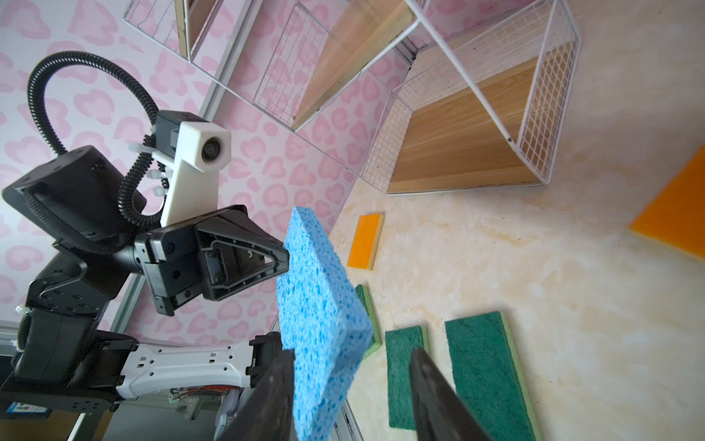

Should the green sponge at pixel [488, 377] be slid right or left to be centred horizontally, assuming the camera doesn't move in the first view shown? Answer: left
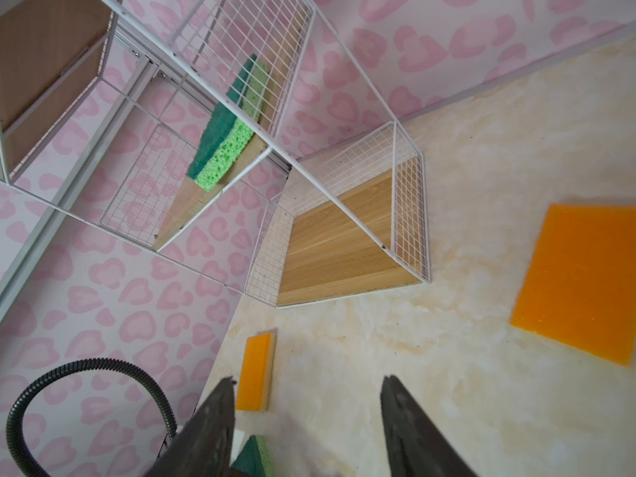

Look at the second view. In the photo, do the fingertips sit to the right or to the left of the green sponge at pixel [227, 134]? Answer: right
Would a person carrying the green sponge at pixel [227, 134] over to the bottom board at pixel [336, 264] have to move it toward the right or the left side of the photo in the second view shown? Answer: right
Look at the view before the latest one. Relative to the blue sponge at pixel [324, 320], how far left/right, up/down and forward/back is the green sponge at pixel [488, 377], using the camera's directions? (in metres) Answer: right: 0.160, down: 0.111, forward: 0.144
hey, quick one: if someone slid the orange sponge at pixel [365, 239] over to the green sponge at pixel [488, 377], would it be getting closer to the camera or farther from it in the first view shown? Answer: closer
